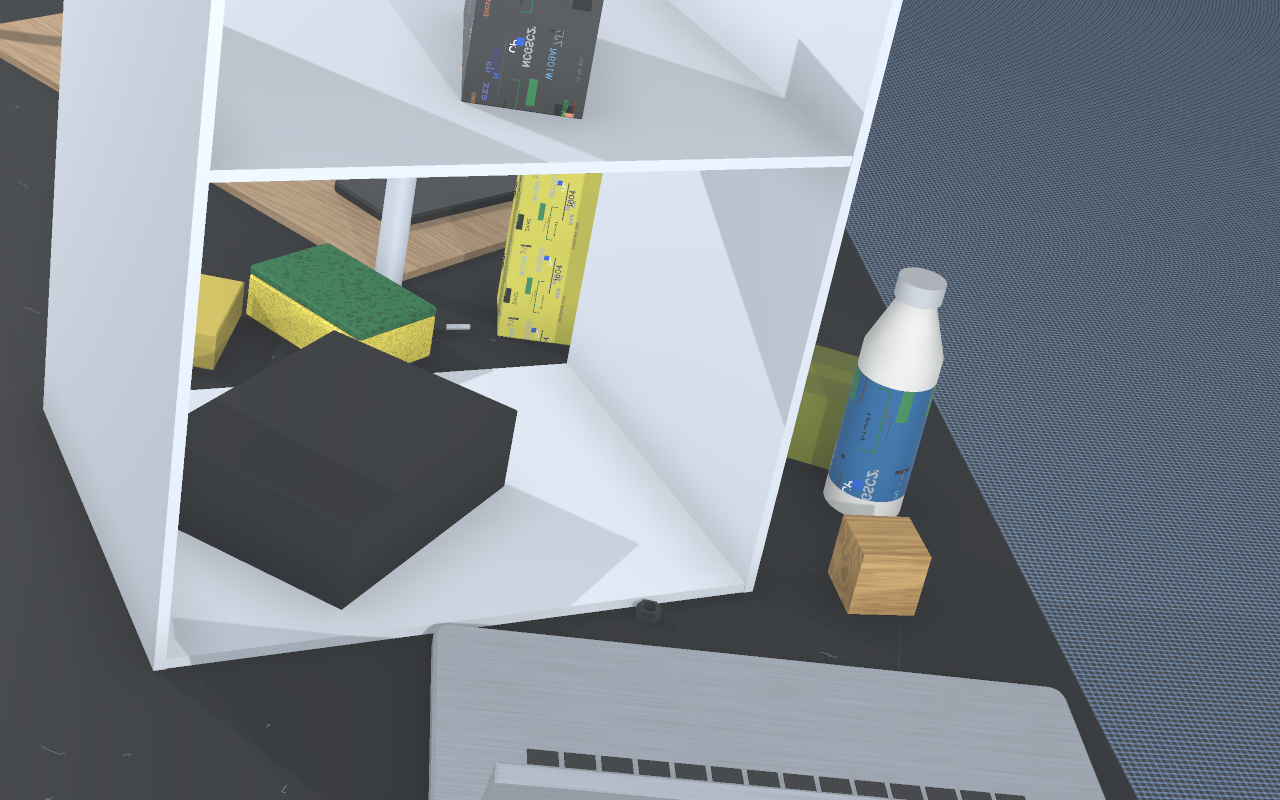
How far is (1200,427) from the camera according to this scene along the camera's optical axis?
353.9cm

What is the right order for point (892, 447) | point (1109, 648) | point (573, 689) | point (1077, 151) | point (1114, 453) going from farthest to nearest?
point (1077, 151)
point (1114, 453)
point (1109, 648)
point (892, 447)
point (573, 689)

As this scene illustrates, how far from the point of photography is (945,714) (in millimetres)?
1148

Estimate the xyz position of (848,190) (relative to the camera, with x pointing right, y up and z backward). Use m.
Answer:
(0.110, 0.111, -1.112)

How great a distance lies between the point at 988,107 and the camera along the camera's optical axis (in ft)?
15.53

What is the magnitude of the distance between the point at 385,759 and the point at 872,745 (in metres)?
0.26

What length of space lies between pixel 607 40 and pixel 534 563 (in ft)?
0.99

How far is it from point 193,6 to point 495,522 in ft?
1.37

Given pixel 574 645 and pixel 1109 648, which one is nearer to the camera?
pixel 574 645

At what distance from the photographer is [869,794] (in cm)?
107.4

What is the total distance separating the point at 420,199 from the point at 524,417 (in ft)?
1.00

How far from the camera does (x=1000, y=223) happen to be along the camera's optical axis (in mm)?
4155

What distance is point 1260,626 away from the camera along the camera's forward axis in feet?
9.92

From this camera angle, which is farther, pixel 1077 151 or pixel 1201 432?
pixel 1077 151

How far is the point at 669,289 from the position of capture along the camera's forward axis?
1.29 metres

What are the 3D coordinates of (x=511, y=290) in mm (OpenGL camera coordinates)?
(-88, 75, -1440)

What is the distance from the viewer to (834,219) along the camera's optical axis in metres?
1.12
